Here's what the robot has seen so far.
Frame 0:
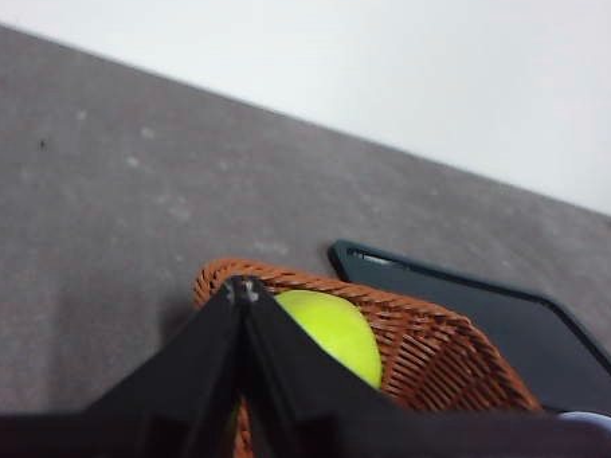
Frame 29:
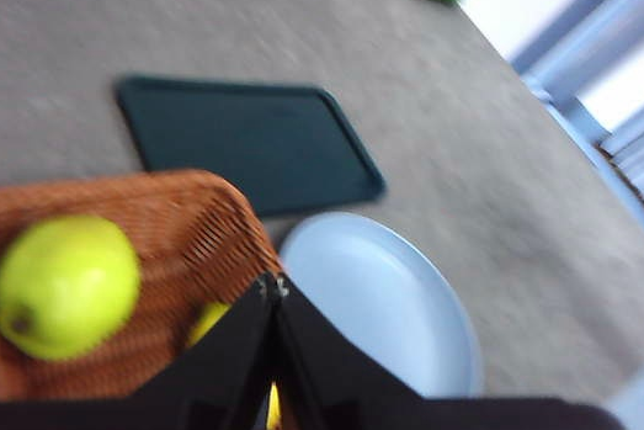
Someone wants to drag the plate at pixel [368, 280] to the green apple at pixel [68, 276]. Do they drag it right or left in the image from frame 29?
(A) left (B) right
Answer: A
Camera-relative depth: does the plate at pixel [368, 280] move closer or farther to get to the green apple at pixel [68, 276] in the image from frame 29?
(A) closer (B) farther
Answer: A
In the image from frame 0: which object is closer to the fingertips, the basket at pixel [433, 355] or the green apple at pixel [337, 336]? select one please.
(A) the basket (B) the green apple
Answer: B
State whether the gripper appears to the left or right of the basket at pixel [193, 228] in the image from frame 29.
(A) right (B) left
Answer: A
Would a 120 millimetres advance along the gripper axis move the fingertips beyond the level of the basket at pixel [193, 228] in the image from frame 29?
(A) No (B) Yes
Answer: A
